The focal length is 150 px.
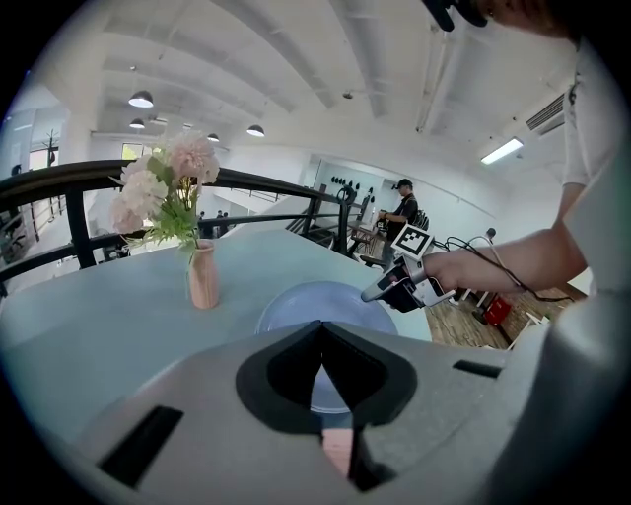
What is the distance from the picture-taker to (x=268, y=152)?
4.782 metres

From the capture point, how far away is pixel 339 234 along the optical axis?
1.305m

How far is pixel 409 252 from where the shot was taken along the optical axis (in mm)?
255

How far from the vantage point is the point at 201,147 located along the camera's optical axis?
5.15 inches

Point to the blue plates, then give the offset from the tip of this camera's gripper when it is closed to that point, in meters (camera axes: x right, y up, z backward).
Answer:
(315,300), offset (-0.013, -0.068, -0.226)

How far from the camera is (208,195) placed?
20.451 feet

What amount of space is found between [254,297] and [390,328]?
1.026ft

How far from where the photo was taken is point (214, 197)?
6490 mm

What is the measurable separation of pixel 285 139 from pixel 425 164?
4.419 meters

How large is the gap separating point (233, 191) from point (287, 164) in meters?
3.189

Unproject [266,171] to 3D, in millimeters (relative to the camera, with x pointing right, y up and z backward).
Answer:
(-1917, 2880, -5008)

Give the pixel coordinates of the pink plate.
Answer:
(337,449)

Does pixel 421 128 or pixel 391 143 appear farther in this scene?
pixel 391 143

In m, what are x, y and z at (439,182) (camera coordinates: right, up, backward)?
(3.059, 1.658, -2.966)

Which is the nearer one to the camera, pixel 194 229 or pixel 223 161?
pixel 194 229

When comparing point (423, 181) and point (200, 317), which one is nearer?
point (200, 317)

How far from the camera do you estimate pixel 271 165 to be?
4.873 metres

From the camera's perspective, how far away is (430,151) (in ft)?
9.382

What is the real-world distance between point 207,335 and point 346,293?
30.5 centimetres
